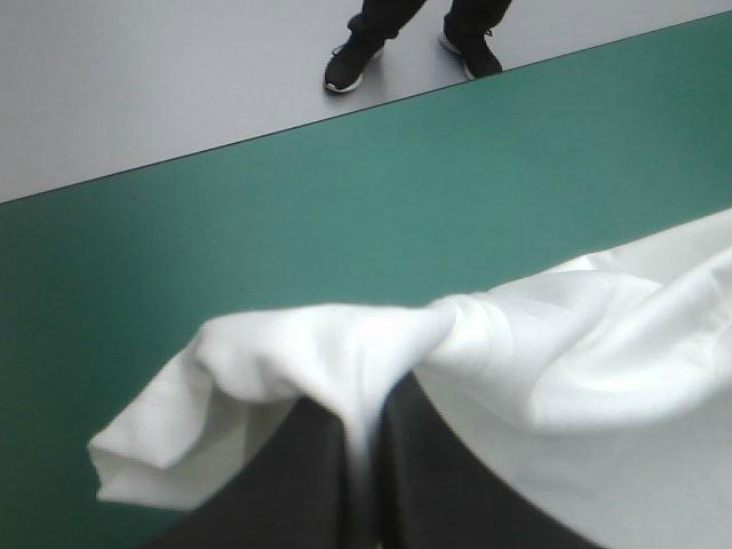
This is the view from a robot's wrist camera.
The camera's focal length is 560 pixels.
The distance from the camera to the point at x=556, y=140 comes out to 565 mm.
Between the point at x=93, y=383 and the point at x=610, y=172, the one closer to the camera is the point at x=93, y=383.
Seen from the camera, the point at x=454, y=146 lies at a depth of 545 mm.
